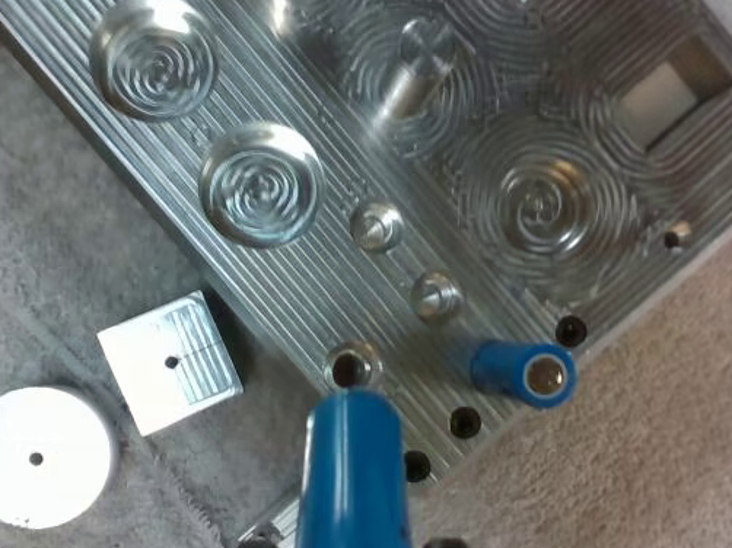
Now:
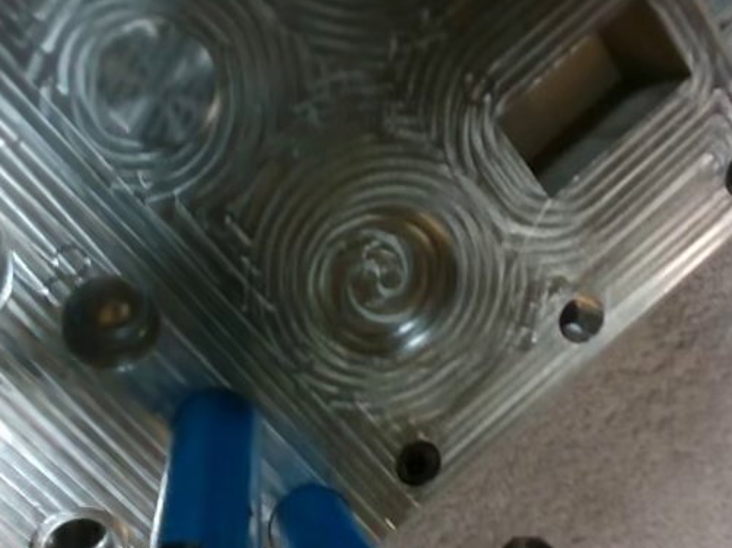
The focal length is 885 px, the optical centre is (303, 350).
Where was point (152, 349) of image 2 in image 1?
[401, 241]
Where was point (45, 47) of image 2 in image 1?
[351, 68]
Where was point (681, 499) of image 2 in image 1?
out of view
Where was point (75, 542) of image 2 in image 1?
[349, 366]
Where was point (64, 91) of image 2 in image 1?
[359, 91]
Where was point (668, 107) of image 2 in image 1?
[723, 102]
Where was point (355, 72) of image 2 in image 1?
[523, 81]
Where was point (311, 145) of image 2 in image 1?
[497, 123]
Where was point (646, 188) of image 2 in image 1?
[716, 153]
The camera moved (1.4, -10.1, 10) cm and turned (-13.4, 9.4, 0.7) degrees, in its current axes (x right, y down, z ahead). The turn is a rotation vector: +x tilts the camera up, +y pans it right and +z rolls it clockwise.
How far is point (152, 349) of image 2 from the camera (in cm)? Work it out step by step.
Same point in image 1: (401, 241)
Lens distortion: small
Without the rotation = (401, 241) rotated by (13.4, -9.4, -0.7) degrees = (253, 21)
Disparity in y = 21 - 349 = -328 px
Pixels from centre = 21 - 350 = -329 px
Depth = (focal length · move down - pixels from centre · move ahead) / disparity = (885 · (-10.1) - (-329) · 10) / (-328) = (-8938.5 - (-3290)) / (-328) = -5648.5 / (-328) = 17.2 cm
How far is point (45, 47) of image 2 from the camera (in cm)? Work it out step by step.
Same point in image 1: (351, 68)
Lens distortion: small
Without the rotation = (351, 68) rotated by (13.4, -9.4, -0.7) degrees = (197, -186)
Disparity in y = -186 - 47 = -233 px
Pixels from centre = -186 - 350 = -536 px
Depth = (focal length · move down - pixels from centre · move ahead) / disparity = (885 · (-10.1) - (-536) · 10) / (-233) = (-8938.5 - (-5360)) / (-233) = -3578.5 / (-233) = 15.4 cm
